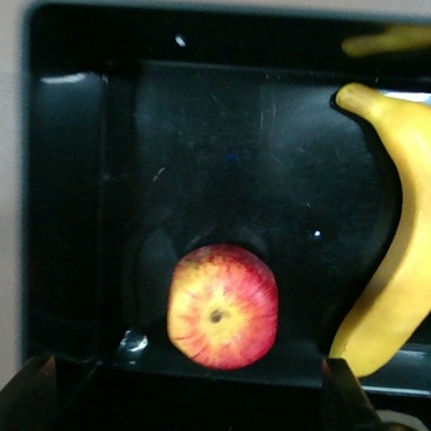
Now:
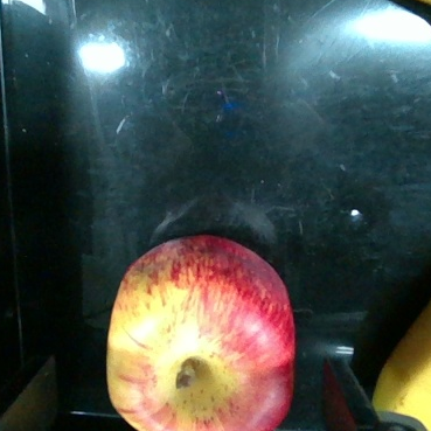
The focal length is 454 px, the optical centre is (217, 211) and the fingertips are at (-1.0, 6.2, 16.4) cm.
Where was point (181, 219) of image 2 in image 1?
[207, 236]
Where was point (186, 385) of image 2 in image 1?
[216, 322]
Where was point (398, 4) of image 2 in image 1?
[337, 112]
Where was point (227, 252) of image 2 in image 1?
[238, 251]
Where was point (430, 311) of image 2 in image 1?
[362, 295]
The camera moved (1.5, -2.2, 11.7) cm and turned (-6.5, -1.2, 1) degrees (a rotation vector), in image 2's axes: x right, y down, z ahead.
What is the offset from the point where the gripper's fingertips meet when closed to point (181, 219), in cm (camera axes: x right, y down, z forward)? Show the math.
In image 1: (207, 236)
Lens distortion: small
Without the rotation = (207, 236) rotated by (6.5, 1.2, -1) degrees = (217, 185)
Parallax in x = 217 − 181 = 36 px
Pixels from centre = 217 − 217 = 0 px
Depth = (focal length × move right − pixels from centre × move ahead) / parallax = (454 × 1.5 − 0 × 11.7) / 36 = (681 − 0) / 36 = 681 / 36 = 18.9 cm
Right of the camera = (x − centre x) × depth / focal length = (181 − 217) × 18.9 / 454 = -1.5 cm
Down from the camera = (y − centre y) × depth / focal length = (219 − 211) × 18.9 / 454 = 0.3 cm
From the fingertips = (right, down, depth) − fingertips = (-1.5, 0.3, 18.9) − (-1.0, 6.2, 16.4) = (-0.5, -5.9, 2.5) cm
Is that point where the fingertips would close? no
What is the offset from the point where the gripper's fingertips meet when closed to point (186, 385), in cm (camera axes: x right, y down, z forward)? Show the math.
In image 1: (216, 322)
Lens distortion: small
Without the rotation = (216, 322) rotated by (6.5, 1.2, -1) degrees = (227, 269)
Parallax in y = 269 − 385 = -116 px
Pixels from centre = 269 − 211 = 58 px
Depth = (focal length × move down − pixels from centre × move ahead) / parallax = (454 × (-2.2) − 58 × 11.7) / (-116) = (-998.8 − 678.6) / (-116) = -1677.4 / (-116) = 14.5 cm
Right of the camera = (x − centre x) × depth / focal length = (186 − 217) × 14.5 / 454 = -1.0 cm
Down from the camera = (y − centre y) × depth / focal length = (385 − 211) × 14.5 / 454 = 5.6 cm
From the fingertips = (right, down, depth) − fingertips = (-1.0, 5.6, 14.5) − (-1.0, 6.2, 16.4) = (0.0, -0.6, -1.9) cm
Is that point where the fingertips would close? yes
